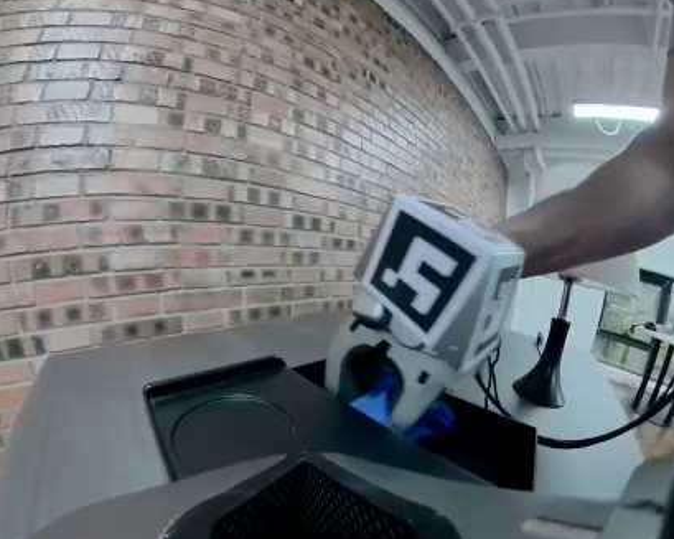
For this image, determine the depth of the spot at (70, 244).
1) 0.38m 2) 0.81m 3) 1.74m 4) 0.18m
1
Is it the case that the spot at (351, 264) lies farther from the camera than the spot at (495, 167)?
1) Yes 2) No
2
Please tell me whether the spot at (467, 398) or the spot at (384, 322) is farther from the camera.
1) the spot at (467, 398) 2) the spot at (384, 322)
1
